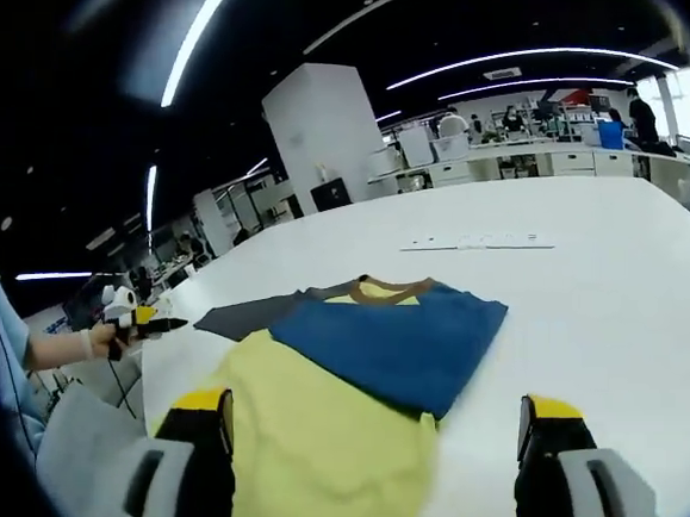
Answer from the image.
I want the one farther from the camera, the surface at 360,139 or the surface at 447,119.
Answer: The surface at 447,119 is more distant.
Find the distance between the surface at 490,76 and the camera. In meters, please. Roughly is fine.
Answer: It's 3.6 metres away.
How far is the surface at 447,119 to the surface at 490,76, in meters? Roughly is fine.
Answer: The distance is about 2.2 metres.
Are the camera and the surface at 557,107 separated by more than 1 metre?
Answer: yes
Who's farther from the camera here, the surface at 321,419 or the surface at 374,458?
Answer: The farther one is the surface at 321,419.
